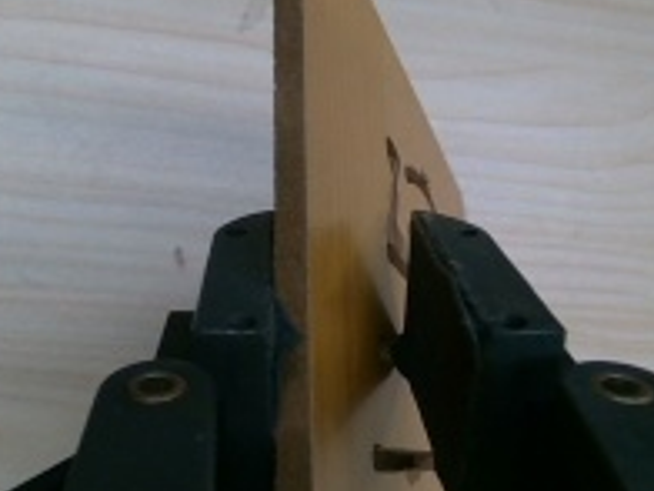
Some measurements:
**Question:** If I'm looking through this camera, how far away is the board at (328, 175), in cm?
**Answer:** 9.3 centimetres

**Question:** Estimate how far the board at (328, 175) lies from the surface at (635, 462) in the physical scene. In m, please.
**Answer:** 0.048 metres

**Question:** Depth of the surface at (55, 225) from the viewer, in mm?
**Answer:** 184 millimetres

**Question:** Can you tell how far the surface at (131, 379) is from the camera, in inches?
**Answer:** 2.9 inches

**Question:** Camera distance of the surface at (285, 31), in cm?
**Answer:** 9.2 centimetres

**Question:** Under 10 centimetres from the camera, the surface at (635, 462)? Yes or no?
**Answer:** yes

